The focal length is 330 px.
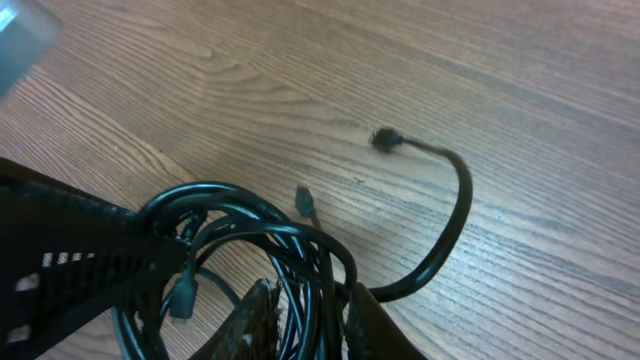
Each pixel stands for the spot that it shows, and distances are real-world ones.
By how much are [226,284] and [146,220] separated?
0.157m

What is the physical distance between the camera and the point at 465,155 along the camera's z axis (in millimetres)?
270

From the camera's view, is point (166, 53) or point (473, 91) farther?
point (166, 53)

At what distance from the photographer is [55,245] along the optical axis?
0.105m

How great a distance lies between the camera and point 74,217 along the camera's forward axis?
0.116m

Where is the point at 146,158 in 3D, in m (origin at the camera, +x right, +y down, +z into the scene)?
(-0.179, -0.020, 0.338)

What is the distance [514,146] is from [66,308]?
0.302 m

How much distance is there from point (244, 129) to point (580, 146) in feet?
0.948

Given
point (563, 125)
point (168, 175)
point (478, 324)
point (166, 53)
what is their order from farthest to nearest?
point (166, 53) > point (168, 175) > point (563, 125) > point (478, 324)

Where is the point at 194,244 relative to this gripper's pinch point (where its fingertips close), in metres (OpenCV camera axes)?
(-0.060, -0.002, 0.064)

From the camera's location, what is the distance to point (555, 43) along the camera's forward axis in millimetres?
278

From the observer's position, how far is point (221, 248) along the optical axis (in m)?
0.296

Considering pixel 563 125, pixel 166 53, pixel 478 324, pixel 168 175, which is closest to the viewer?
pixel 478 324

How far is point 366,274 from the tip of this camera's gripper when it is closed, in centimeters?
17.9

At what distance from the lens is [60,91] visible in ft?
1.280

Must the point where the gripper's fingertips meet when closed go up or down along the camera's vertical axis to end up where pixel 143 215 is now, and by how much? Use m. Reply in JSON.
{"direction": "up", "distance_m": 0.018}

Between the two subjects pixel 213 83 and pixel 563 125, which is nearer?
pixel 563 125

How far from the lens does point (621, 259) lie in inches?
9.03

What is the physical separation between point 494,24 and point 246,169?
0.265 m

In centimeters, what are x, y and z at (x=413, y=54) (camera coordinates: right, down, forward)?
(9.0, -11.6, 30.3)

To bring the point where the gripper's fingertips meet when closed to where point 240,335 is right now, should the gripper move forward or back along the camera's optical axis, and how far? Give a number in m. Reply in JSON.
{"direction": "back", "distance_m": 0.033}

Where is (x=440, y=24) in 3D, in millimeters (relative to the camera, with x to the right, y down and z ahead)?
(117, -145, 305)

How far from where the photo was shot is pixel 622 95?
256 mm

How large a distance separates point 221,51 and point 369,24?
0.525 ft

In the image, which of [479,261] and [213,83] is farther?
[213,83]

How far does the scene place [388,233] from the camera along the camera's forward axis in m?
0.268

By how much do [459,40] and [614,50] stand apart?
0.120m
